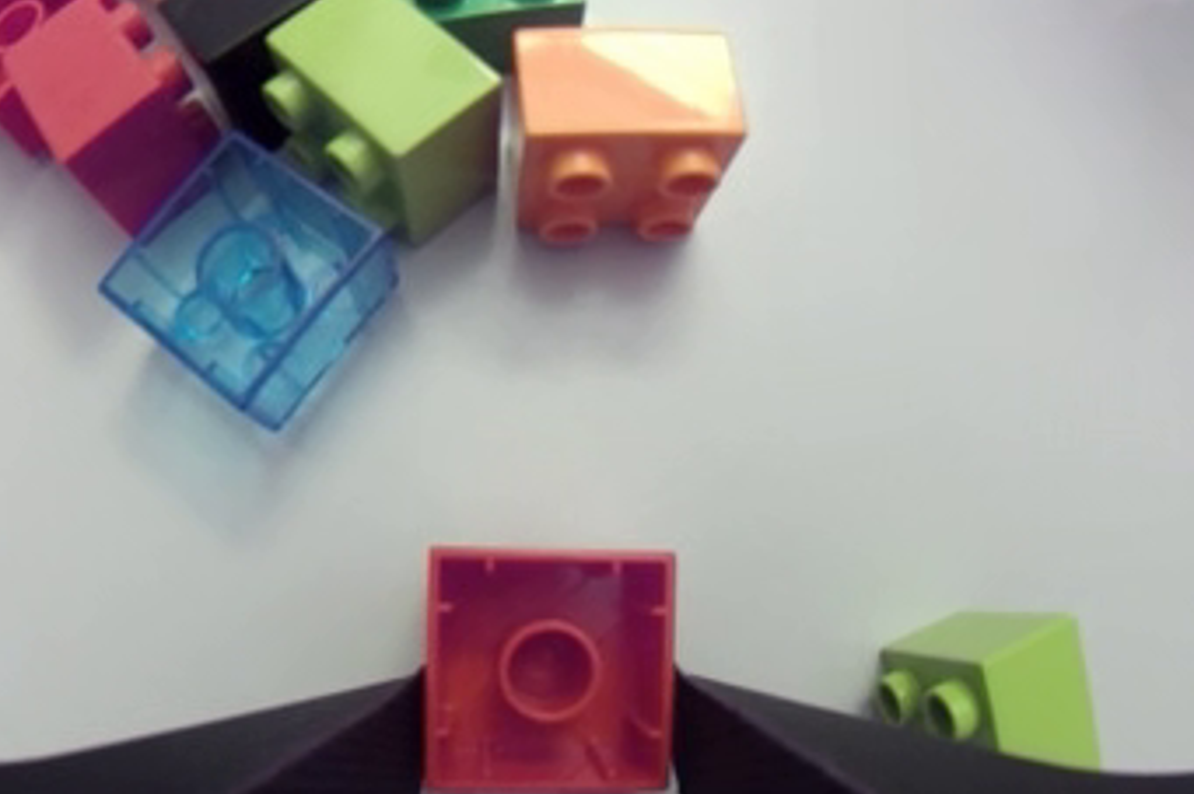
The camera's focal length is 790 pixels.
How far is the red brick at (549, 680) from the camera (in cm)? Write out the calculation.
Physical size ≈ 3.0 cm
Edges: (549, 554), (549, 792)
Size in the image = 792 − 554 = 238 px
Depth = focal length × physical size / size in the image = 790 × 3.0 / 238 = 10.0 cm
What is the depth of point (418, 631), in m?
0.12
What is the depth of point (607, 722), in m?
0.10
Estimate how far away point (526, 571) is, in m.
0.10
